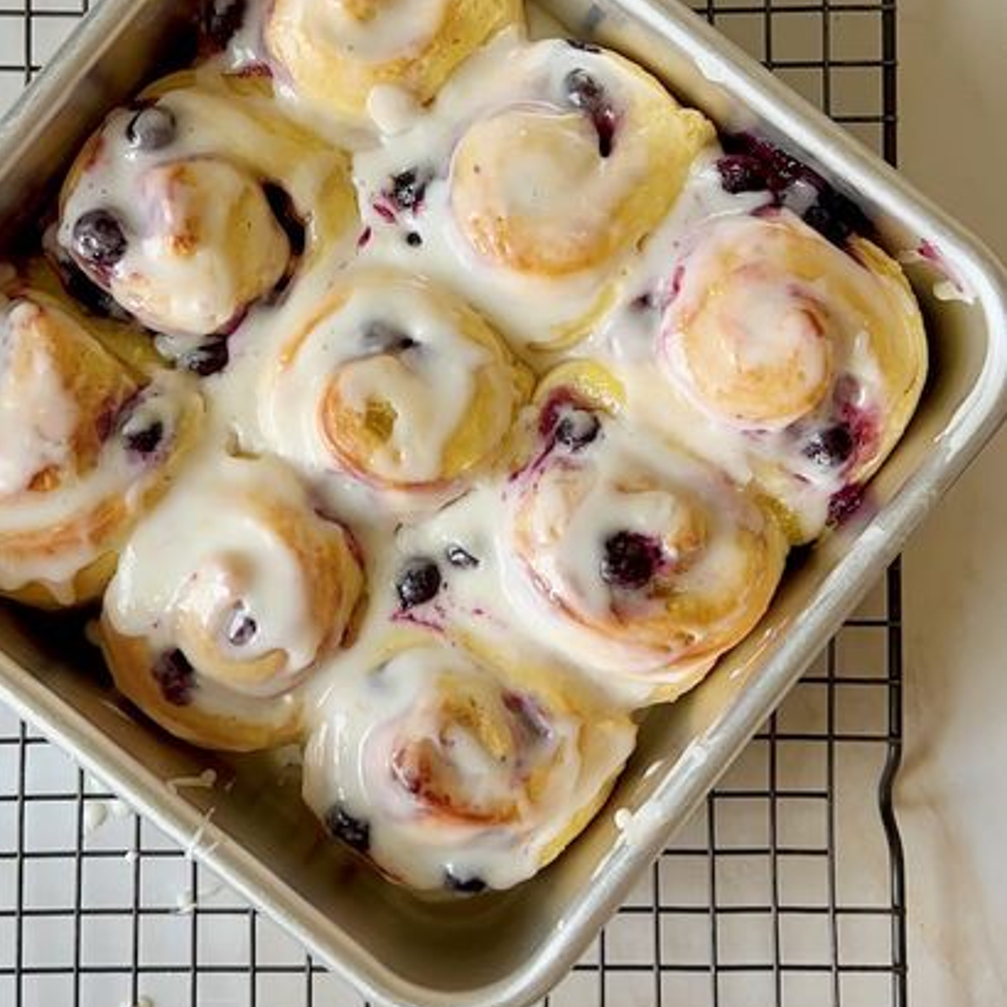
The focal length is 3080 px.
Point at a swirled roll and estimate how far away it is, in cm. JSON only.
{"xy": [458, 762], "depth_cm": 75.4}
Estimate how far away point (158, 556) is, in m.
0.765
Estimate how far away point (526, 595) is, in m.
0.761
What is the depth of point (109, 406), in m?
0.762
